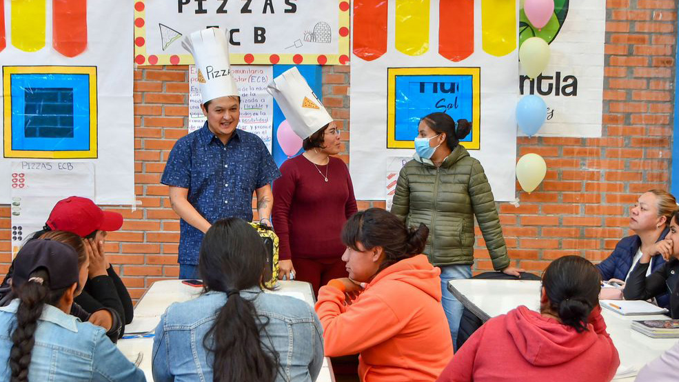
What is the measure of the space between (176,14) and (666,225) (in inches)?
112

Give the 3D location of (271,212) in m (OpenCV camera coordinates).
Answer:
(-0.33, 0.10, 3.26)

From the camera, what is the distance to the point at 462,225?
134 inches

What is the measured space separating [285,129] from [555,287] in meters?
2.45

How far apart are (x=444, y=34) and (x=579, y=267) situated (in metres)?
2.59

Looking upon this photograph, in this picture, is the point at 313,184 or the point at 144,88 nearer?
the point at 313,184

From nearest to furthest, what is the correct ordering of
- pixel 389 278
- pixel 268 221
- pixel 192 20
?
pixel 389 278
pixel 268 221
pixel 192 20

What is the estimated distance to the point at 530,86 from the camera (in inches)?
159

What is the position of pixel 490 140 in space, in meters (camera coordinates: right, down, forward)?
(0.91, -0.31, 4.06)

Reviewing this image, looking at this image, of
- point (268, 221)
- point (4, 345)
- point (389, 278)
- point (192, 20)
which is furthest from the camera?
point (192, 20)

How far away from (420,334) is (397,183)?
64.7 inches

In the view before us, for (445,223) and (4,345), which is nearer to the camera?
(4,345)

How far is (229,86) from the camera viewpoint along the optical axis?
308cm

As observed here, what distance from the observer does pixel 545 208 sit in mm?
4126

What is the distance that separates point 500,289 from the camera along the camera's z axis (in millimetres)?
2886

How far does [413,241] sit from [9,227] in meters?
2.96

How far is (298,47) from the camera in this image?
3985 millimetres

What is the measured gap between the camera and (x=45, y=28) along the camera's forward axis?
13.0 feet

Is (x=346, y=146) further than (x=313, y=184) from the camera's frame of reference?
Yes

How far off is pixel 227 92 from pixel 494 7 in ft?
5.96

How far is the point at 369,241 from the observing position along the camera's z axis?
2.03 m

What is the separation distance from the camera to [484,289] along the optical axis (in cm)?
289

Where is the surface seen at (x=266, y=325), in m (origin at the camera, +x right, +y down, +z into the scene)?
(-0.16, 0.30, 1.51)
